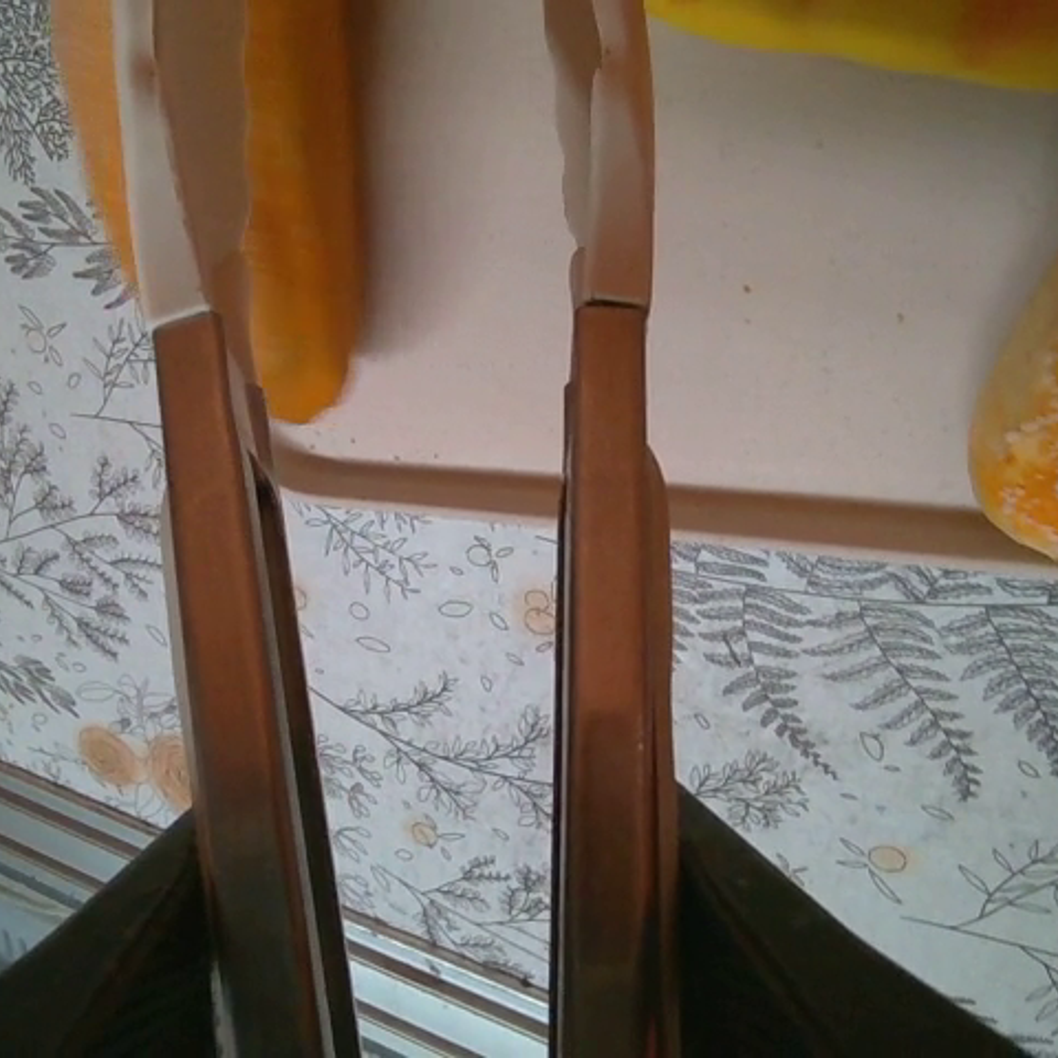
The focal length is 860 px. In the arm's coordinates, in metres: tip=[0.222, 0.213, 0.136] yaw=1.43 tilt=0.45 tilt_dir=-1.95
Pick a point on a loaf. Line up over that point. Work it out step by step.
Loaf: pixel (303, 199)
Spot straight below the gripper: (442, 824)
Error right in the image ≈ -0.072 m
Error up in the image ≈ 0.067 m
Image right, in the arm's axes = (cos(yaw), sin(yaw)) = (cos(1.43), sin(1.43)) = (0.140, 0.990)
Image up, in the arm's axes = (-sin(yaw), cos(yaw)) = (-0.990, 0.140)
Move = error right × image right + error up × image up = -0.072 × (0.140, 0.990) + 0.067 × (-0.990, 0.140) = (-0.076, -0.062) m
New position = tip + move = (0.222, 0.213) + (-0.076, -0.062) = (0.146, 0.151) m
Length of the move = √((-0.076)² + (-0.062)²) = 0.098 m
Lined up to begin with (within 0.02 m)? 0.098 ≥ 0.02, so no
